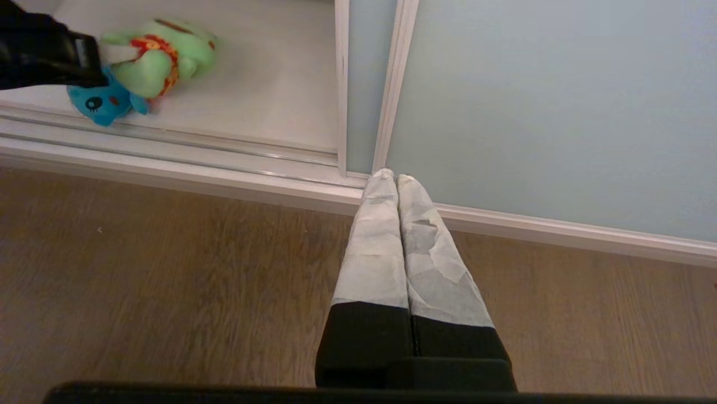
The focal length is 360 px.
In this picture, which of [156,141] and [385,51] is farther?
[156,141]

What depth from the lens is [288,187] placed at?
28.76 inches

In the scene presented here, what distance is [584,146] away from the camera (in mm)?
522

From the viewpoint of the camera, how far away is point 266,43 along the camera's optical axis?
2.808ft

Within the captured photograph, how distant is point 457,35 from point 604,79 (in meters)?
0.190

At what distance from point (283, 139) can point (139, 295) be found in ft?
1.378

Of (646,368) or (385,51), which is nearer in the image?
(385,51)

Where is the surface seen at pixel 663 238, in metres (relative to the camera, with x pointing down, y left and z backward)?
(0.074, -0.647, -0.748)

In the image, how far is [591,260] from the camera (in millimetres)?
798

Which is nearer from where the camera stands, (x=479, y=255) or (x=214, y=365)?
(x=214, y=365)

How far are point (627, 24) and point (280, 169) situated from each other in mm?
594

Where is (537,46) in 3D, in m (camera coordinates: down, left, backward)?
(-0.165, -0.189, -0.375)

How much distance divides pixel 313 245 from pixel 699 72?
64.4 cm

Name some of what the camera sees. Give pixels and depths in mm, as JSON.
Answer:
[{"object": "sliding wardrobe door", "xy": [549, 106], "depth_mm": 454}]

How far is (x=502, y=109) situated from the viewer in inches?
18.26

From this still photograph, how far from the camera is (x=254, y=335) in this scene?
67.6 centimetres

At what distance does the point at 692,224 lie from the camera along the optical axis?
0.705m

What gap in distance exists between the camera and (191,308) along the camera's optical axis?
27.11 inches
